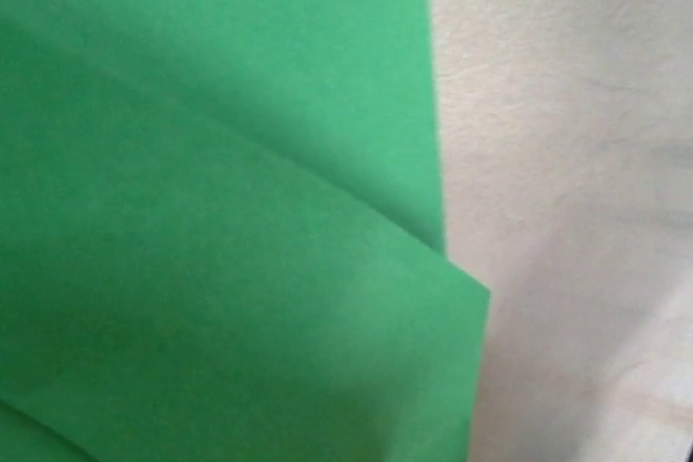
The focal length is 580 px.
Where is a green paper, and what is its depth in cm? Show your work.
Pixel: (175, 297)
Opposite edges: (74, 442), (242, 137)
Span in pixels = √((242 − 74)² + (442 − 137)²) = 348 px
Actual span ≈ 3.5 cm
Distance from the camera = focal length × actual span / span in pixels = 580 × 3.5 / 348 = 5.8 cm
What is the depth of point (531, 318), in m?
0.131
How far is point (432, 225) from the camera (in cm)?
9.4
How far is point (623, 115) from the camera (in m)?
0.146
